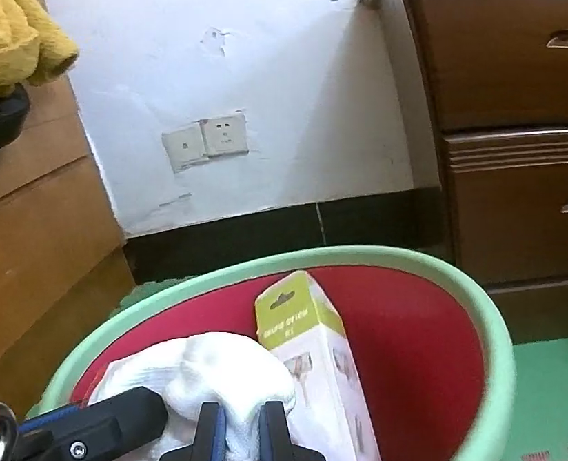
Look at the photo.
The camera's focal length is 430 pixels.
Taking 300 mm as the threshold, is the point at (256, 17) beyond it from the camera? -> yes
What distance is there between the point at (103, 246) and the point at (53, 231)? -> about 161 mm
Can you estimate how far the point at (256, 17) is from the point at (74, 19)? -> about 417 mm
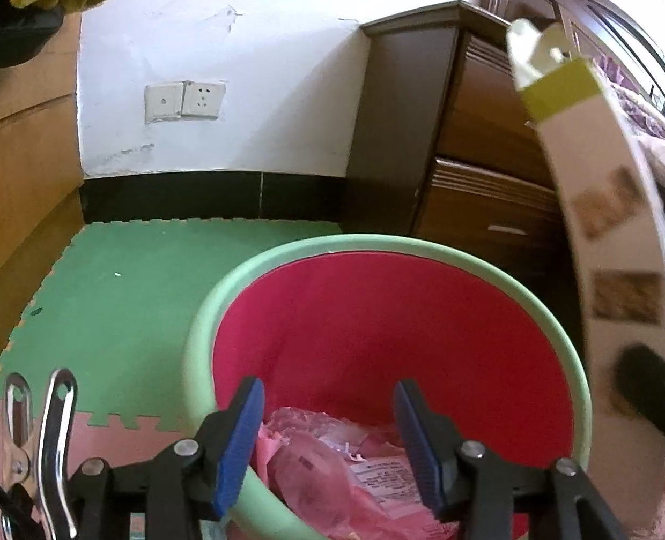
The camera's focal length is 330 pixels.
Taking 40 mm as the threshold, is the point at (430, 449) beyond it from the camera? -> yes
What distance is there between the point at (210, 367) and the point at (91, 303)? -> about 515 mm
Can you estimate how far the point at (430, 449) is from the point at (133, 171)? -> about 833 mm
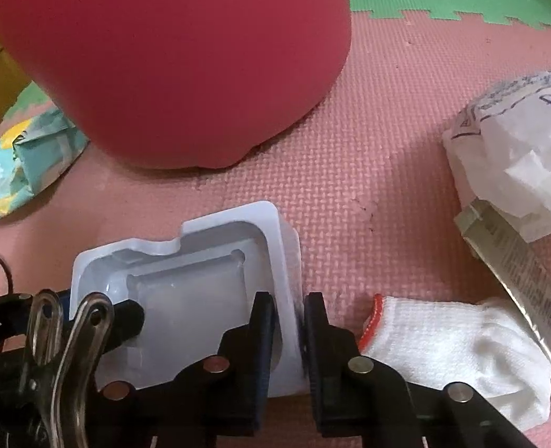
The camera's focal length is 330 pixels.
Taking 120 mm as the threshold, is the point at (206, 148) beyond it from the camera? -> yes
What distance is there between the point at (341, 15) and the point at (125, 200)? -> about 178 mm
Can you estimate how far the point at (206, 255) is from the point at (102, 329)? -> about 67 mm
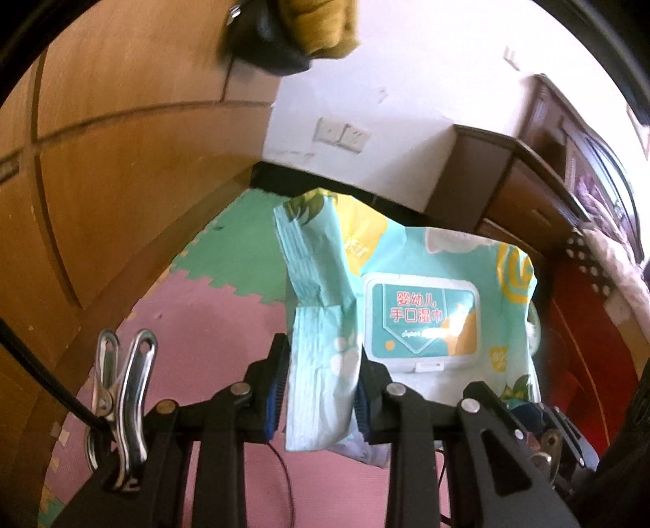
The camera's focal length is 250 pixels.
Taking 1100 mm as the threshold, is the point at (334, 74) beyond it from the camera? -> no
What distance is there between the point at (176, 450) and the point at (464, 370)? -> about 164 mm
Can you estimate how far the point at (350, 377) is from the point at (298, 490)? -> about 307 mm
